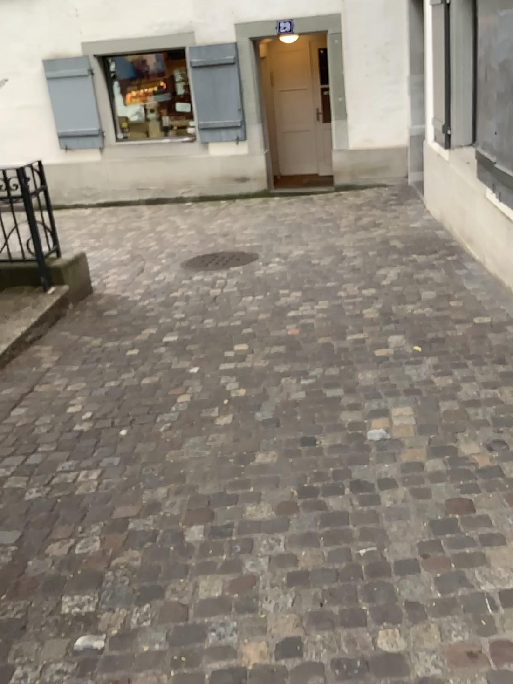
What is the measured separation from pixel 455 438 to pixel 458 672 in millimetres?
1244

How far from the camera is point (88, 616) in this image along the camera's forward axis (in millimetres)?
2334

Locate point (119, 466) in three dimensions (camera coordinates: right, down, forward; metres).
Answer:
(-0.58, 0.53, 3.25)

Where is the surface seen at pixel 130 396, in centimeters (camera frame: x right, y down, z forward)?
(-66, 28, 398)

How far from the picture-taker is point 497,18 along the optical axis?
4.37 metres

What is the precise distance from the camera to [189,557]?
256 centimetres

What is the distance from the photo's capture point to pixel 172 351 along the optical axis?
4.54 m

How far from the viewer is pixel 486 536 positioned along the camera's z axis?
7.91 feet

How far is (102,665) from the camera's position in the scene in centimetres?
213

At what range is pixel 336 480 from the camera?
2891 mm

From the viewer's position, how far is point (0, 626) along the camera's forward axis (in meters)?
2.34

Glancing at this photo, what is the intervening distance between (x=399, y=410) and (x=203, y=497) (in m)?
1.00

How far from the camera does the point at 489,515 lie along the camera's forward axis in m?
2.51

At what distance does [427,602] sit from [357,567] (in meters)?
0.27

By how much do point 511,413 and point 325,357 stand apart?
119 centimetres

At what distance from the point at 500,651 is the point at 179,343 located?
3.00 m

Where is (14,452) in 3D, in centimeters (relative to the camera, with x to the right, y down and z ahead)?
(-111, 51, 351)
